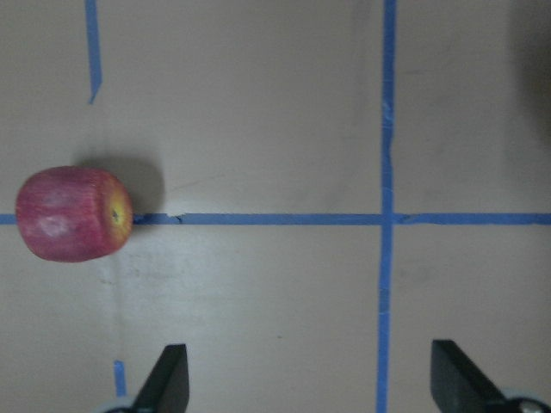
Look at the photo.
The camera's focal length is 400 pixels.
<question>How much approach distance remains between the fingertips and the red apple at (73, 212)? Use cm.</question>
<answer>13.0 cm</answer>
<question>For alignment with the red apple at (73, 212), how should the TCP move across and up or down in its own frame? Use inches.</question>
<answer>Left 6.2 in / up 1.5 in</answer>
